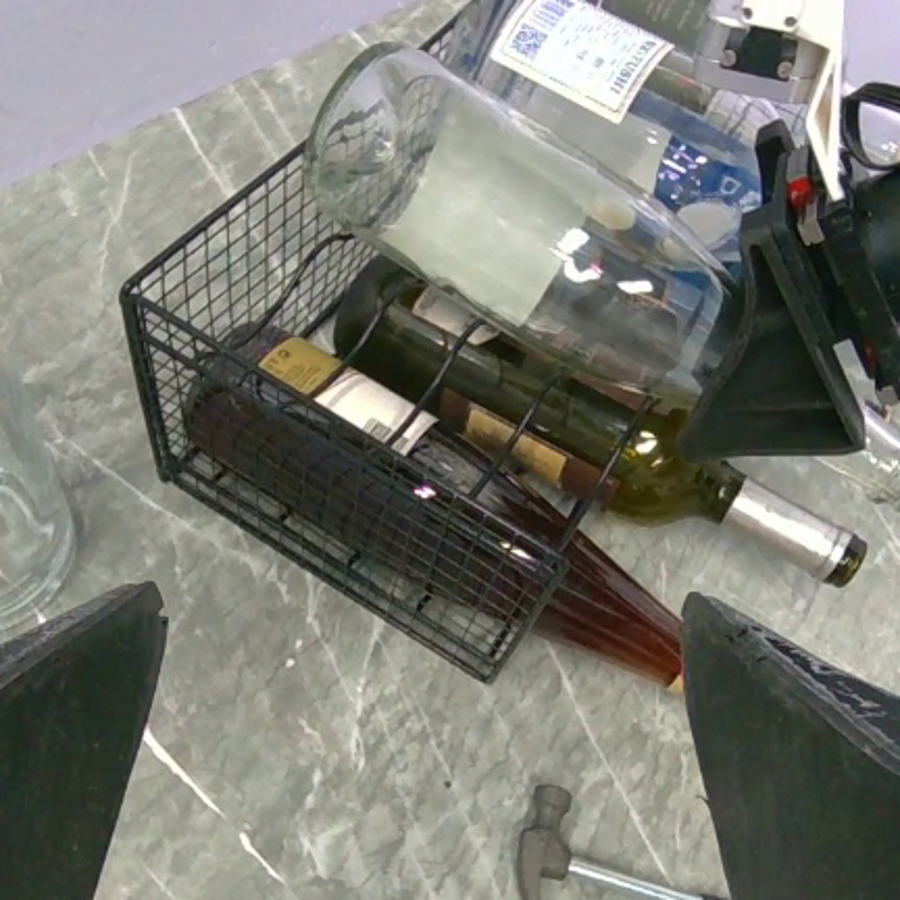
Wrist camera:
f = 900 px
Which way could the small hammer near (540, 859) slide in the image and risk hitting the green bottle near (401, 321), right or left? left
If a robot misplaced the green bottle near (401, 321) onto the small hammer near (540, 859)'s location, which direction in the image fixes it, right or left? left
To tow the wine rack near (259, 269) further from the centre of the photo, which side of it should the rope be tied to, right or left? left
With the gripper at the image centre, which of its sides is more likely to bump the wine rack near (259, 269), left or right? left
